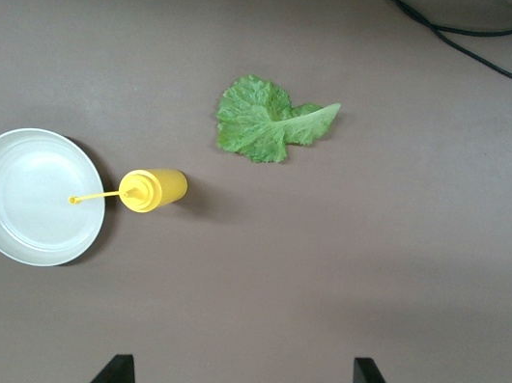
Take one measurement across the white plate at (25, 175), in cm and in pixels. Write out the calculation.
Physical span ≈ 19.7 cm
Edges: (36, 129), (36, 264)
Apparent span = 264 − 129 = 135 px
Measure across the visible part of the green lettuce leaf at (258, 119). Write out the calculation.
Physical span ≈ 14.3 cm
Edges: (219, 106), (316, 139)
Apparent span = √((316 − 219)² + (139 − 106)²) = 102 px
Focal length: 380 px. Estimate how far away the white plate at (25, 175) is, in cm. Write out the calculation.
Distance from the camera = focal length × physical span ÷ apparent span = 380 × 19.7 ÷ 135 = 55.5 cm
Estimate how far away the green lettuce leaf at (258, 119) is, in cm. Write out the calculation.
Distance from the camera = focal length × physical span ÷ apparent span = 380 × 14.3 ÷ 102 = 53.3 cm
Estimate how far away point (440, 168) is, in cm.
54.3
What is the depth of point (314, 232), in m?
0.561
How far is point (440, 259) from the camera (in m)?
0.564
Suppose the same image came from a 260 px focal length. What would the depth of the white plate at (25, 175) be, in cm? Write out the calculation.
Distance from the camera = focal length × physical span ÷ apparent span = 260 × 19.7 ÷ 135 = 37.9 cm
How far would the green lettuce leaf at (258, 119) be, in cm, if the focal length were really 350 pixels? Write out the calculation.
Distance from the camera = focal length × physical span ÷ apparent span = 350 × 14.3 ÷ 102 = 49.1 cm
